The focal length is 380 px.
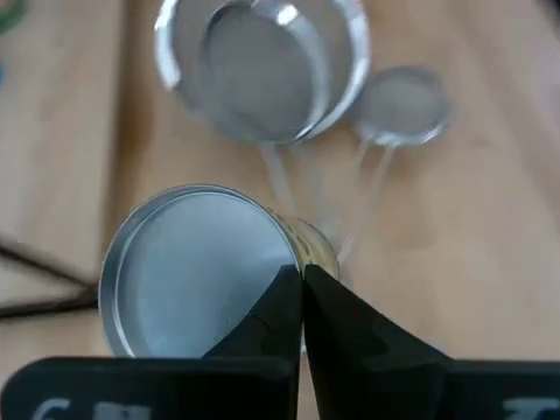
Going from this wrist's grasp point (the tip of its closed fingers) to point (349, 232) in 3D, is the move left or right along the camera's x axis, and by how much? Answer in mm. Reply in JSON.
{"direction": "right", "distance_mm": 51}

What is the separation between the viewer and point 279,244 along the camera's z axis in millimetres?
113

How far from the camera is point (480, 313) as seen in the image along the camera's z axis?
0.280 meters

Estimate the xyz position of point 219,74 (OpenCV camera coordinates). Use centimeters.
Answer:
(-4.7, -10.7, 29.5)

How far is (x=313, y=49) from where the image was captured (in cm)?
33.8

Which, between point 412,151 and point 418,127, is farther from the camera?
point 412,151

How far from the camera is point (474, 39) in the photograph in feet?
1.292

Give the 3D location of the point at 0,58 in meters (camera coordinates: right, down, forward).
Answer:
(-0.284, -0.153, 0.369)

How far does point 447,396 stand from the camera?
0.037m

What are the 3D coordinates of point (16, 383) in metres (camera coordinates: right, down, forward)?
(-0.025, 0.016, 0.034)

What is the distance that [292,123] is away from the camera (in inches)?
12.72

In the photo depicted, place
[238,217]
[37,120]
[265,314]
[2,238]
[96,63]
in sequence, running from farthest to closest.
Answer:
1. [96,63]
2. [37,120]
3. [2,238]
4. [238,217]
5. [265,314]

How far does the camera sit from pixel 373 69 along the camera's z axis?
386mm

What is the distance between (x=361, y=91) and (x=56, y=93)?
28.0cm

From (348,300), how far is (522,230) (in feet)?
0.930

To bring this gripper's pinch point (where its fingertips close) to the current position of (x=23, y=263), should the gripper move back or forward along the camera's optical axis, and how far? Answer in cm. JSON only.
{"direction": "forward", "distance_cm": 8.2}

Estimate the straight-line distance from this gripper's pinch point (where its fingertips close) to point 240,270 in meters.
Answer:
0.018

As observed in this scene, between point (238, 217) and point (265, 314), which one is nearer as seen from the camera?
point (265, 314)

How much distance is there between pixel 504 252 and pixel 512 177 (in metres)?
0.069

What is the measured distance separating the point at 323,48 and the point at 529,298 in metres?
0.262

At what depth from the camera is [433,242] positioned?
305 mm

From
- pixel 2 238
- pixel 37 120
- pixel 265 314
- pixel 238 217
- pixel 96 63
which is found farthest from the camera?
pixel 96 63

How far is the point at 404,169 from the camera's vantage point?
1.098 ft

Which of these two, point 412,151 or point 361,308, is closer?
point 361,308

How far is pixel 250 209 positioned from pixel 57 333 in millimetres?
267

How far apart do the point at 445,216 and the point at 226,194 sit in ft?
0.817

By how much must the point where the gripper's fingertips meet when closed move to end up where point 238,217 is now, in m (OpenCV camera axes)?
(-0.018, -0.018, 0.006)
